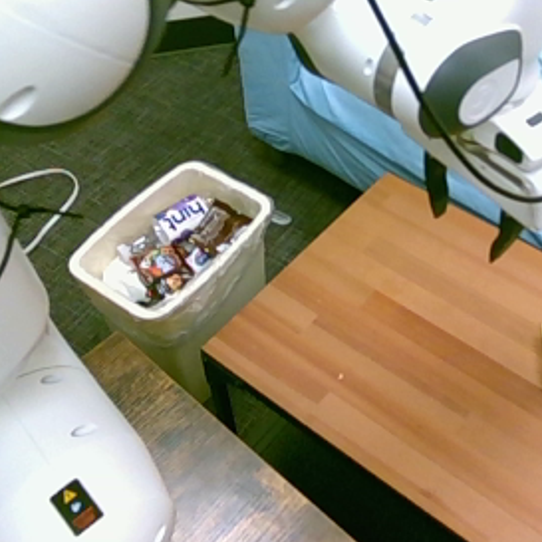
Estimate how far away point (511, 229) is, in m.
0.774
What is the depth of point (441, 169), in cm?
82.1
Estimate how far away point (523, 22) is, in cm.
60.6
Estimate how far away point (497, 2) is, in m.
0.582
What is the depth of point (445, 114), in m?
0.582
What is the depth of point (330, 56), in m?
0.626
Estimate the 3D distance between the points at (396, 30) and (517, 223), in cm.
27.5
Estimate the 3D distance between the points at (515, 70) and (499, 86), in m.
0.021
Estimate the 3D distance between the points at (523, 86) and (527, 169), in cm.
7.3
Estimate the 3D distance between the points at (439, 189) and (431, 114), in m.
0.271
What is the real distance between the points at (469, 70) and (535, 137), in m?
0.130
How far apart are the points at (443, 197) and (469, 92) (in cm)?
28.8
